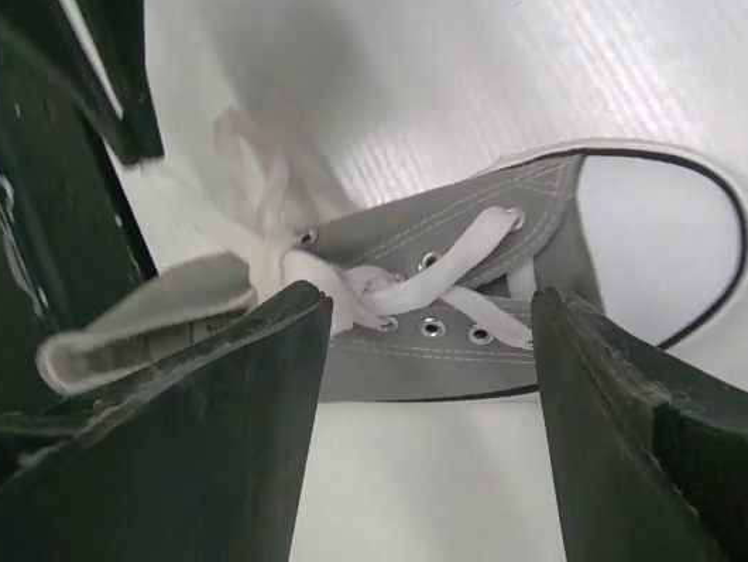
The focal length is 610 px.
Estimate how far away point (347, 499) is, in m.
0.265
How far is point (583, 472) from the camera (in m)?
0.107
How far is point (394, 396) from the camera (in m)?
0.226
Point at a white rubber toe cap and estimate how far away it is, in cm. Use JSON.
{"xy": [661, 222], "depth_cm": 19.4}
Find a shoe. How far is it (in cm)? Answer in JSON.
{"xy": [607, 219], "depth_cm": 19.7}
